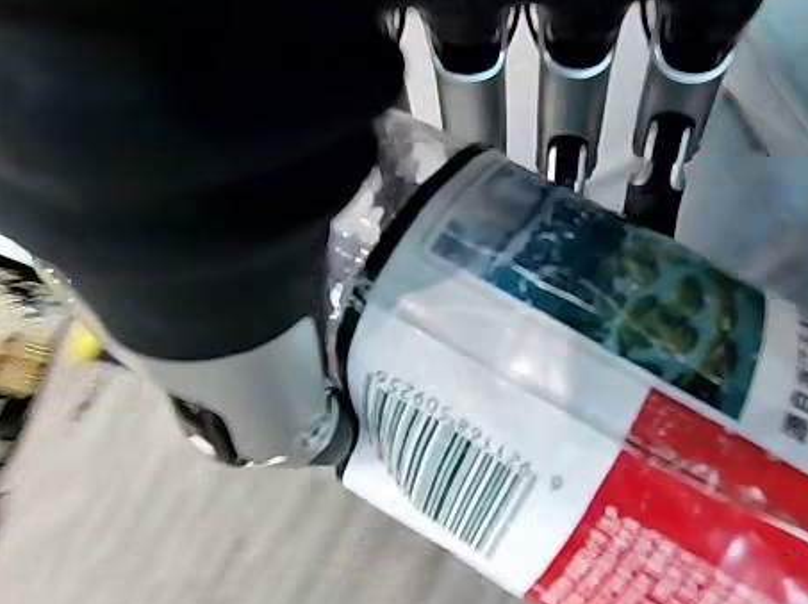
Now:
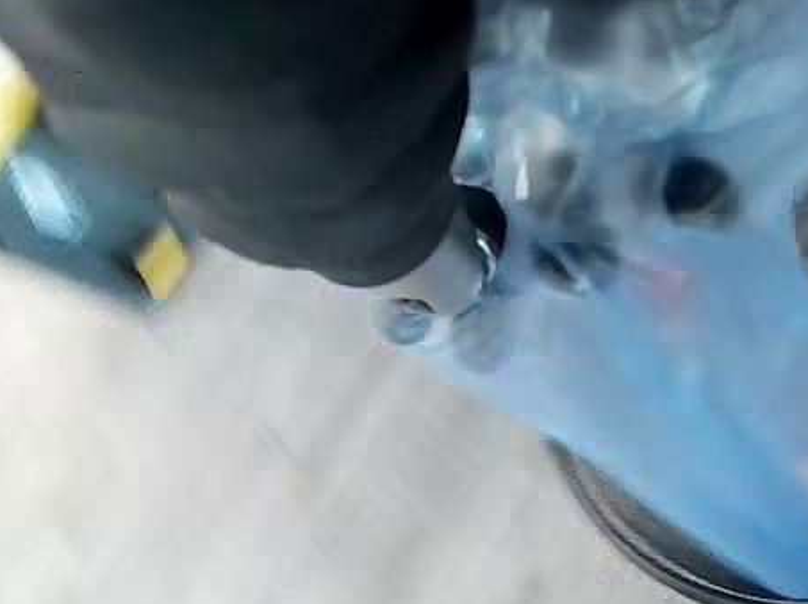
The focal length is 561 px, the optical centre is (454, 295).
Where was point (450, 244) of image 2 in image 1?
moved
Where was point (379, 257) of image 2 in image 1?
on the gripper
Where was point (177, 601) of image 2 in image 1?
out of view
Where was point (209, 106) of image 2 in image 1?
on the gripper
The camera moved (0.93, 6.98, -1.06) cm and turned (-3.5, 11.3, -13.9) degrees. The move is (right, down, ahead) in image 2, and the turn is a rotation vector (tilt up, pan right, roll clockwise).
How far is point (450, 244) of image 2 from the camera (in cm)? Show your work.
Same point in image 1: it moved, so can't triangulate
Estimated depth ~ 11.1 cm
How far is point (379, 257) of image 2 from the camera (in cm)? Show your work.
Same point in image 1: it moves with the camera, so can't triangulate
Estimated depth ~ 9.3 cm
